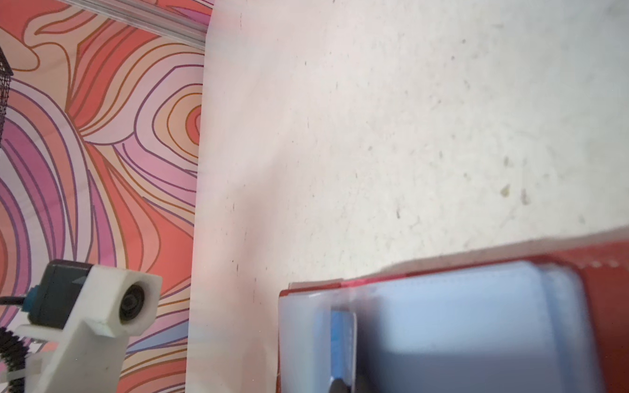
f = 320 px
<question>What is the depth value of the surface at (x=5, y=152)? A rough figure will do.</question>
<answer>559 millimeters.</answer>
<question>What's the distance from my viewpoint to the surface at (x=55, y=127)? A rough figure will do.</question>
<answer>594 millimeters.</answer>
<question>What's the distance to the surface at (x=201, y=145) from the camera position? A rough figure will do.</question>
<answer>594 millimeters.</answer>
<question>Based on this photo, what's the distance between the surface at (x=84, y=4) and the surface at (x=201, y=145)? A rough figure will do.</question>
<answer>345 millimeters.</answer>
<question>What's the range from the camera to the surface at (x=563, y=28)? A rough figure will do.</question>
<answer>62 millimeters.</answer>
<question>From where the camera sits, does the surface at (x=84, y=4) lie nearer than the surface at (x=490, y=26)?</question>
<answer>Nope.</answer>
